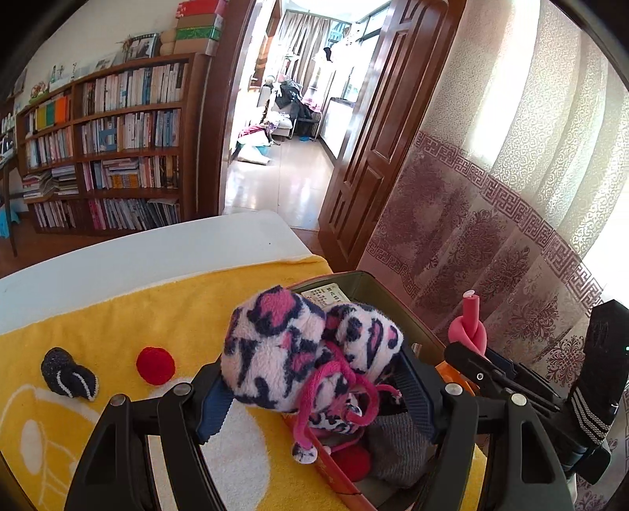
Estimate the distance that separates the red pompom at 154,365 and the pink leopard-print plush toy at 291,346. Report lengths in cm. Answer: 19.0
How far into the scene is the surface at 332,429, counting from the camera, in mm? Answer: 169
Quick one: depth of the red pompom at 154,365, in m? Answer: 0.184
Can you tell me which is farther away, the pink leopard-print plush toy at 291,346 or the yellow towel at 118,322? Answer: yellow towel
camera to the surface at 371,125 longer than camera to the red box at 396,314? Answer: Yes.
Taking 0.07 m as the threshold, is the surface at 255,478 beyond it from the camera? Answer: Yes.
